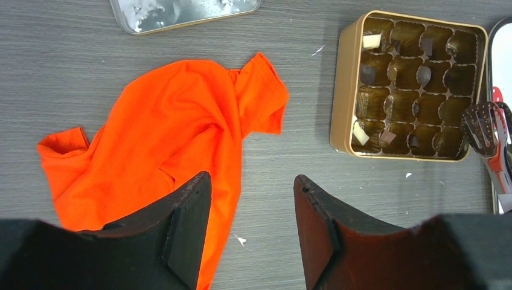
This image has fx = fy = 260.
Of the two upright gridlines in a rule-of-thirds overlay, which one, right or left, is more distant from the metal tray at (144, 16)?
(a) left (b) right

b

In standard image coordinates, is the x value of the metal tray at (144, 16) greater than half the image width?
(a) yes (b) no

b

